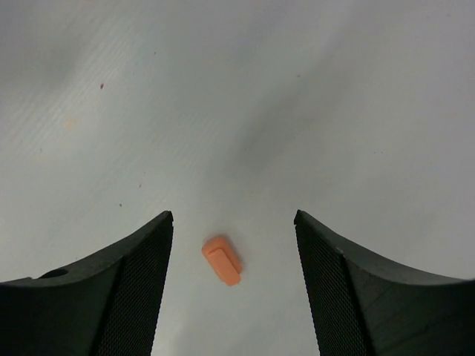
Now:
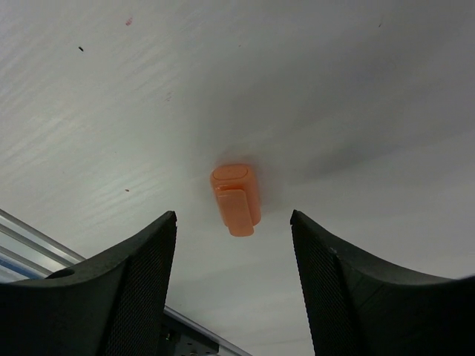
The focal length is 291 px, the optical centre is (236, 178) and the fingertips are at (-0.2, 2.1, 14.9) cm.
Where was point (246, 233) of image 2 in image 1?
[234, 281]
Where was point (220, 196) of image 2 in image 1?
[209, 256]
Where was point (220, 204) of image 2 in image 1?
[210, 262]
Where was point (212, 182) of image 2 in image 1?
[203, 251]
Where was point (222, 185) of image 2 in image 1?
[209, 250]
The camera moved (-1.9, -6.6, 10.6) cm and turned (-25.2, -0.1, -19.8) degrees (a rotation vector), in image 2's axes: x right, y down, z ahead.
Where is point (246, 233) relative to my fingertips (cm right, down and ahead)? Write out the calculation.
In image 1: (234, 281)
Lens distortion: small
With the camera's turn undone = (234, 281) rotated by (25.2, 0.1, 19.8) degrees = (223, 145)
Disparity in y = 145 - 233 = -88 px
Pixels from centre = 145 - 178 = -33 px
Depth = (focal length * move down - pixels from centre * move ahead) / disparity = (291 * (-6.6) - (-33) * 10.6) / (-88) = (-1920.6 - (-349.8)) / (-88) = -1570.8 / (-88) = 17.8 cm
Right of the camera = (x - centre x) * depth / focal length = (246 - 236) * 17.8 / 291 = 0.6 cm
Down from the camera = (y - centre y) * depth / focal length = (233 - 178) * 17.8 / 291 = 3.4 cm
From the fingertips = (right, down, depth) - fingertips = (0.6, 3.4, 17.8) - (-0.2, 2.1, 14.9) = (0.8, 1.3, 2.9) cm
Would the fingertips close on that exact spot? no
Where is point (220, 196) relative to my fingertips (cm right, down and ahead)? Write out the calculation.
In image 1: (209, 256)
Lens distortion: small
With the camera's turn undone = (209, 256) rotated by (25.2, 0.1, 19.8) degrees = (207, 115)
Disparity in y = 115 - 196 = -81 px
Pixels from centre = 115 - 178 = -63 px
Depth = (focal length * move down - pixels from centre * move ahead) / disparity = (291 * (-6.6) - (-63) * 10.6) / (-81) = (-1920.6 - (-667.8)) / (-81) = -1252.8 / (-81) = 15.5 cm
Right of the camera = (x - centre x) * depth / focal length = (220 - 236) * 15.5 / 291 = -0.9 cm
Down from the camera = (y - centre y) * depth / focal length = (196 - 178) * 15.5 / 291 = 1.0 cm
From the fingertips = (right, down, depth) - fingertips = (-0.9, 1.0, 15.5) - (-0.2, 2.1, 14.9) = (-0.7, -1.1, 0.6) cm
Would the fingertips close on that exact spot? maybe
